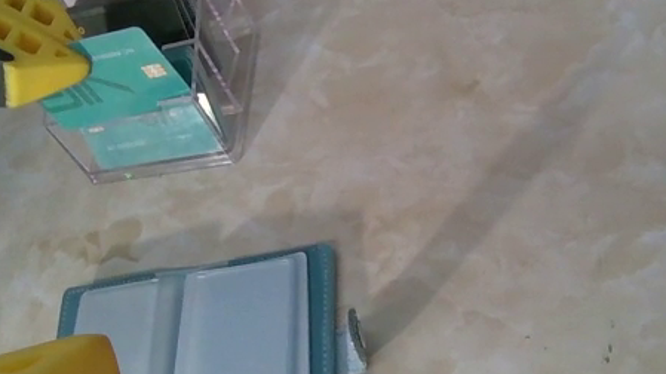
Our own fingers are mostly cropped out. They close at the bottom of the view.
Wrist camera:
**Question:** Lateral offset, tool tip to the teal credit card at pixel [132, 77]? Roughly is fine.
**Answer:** About 14 cm left, I think.

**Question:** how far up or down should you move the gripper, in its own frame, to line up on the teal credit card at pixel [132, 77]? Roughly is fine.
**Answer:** Shift 3 cm down.

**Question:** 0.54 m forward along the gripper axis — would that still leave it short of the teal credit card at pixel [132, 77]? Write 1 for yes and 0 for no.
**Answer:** 0

